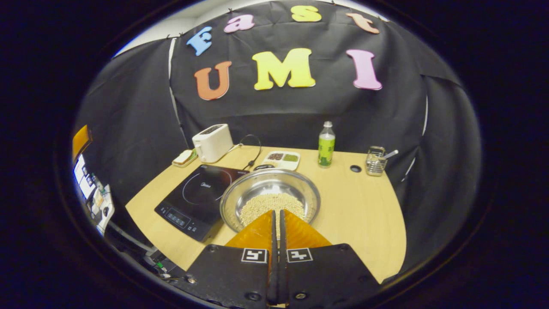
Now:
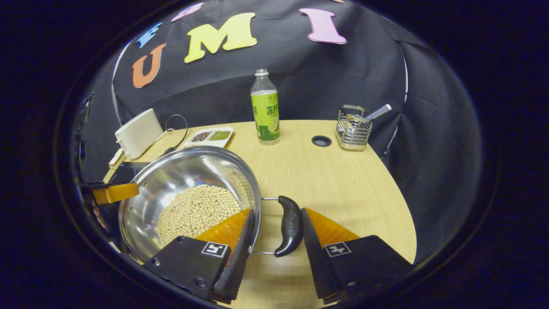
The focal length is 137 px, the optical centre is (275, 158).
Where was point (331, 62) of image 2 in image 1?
[368, 107]
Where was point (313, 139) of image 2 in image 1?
[350, 167]
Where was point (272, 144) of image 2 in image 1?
[325, 168]
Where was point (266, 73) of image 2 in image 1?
[331, 125]
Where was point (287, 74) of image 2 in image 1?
[336, 115]
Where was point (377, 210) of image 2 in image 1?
[380, 209]
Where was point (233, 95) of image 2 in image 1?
[295, 125]
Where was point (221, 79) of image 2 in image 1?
[287, 112]
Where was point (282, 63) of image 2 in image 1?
[334, 107]
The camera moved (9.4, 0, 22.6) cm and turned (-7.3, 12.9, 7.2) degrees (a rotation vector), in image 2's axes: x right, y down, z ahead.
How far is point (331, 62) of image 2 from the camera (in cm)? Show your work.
In image 1: (368, 107)
Lens distortion: too large to triangulate
Estimated depth ≈ 40.8 cm
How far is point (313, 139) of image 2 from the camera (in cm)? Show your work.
In image 1: (350, 167)
Lens distortion: too large to triangulate
Estimated depth ≈ 36.7 cm
